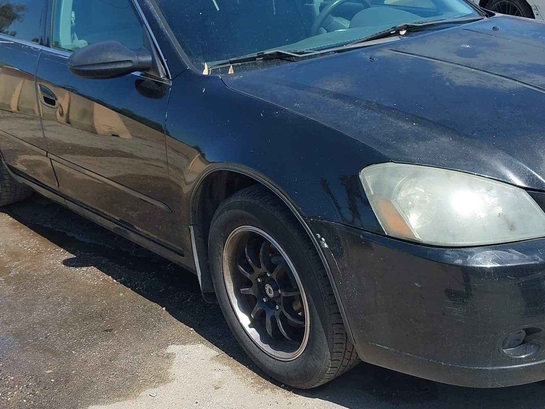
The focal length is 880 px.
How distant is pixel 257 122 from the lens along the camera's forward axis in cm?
308

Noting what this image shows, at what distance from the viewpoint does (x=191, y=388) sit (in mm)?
3369

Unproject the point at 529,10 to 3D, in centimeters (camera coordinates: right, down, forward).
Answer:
(219, -165, 730)

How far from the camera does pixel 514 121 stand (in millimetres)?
2794

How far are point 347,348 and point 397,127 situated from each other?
0.75 meters

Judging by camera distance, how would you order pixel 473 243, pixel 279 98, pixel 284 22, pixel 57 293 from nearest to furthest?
pixel 473 243 < pixel 279 98 < pixel 284 22 < pixel 57 293

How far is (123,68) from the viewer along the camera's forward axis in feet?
11.4

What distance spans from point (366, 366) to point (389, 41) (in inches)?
52.9

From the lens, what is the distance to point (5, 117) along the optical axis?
489cm

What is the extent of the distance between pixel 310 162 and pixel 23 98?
7.42ft

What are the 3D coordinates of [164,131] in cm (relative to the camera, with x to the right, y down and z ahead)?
(-42, -29, 346)

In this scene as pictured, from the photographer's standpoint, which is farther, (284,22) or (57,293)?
(57,293)

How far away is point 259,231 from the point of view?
10.0 ft

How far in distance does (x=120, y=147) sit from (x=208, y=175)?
0.68 m

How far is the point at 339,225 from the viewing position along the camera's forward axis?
273 centimetres

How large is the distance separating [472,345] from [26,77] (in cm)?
283

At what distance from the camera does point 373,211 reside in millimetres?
2654

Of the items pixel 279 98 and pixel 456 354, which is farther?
pixel 279 98

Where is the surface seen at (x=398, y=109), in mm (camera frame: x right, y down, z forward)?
(422, -320, 2918)

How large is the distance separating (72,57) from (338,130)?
4.49ft

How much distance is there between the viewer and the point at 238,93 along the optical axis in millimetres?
3234

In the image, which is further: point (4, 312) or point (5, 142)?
point (5, 142)

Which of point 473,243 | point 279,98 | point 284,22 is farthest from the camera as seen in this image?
point 284,22
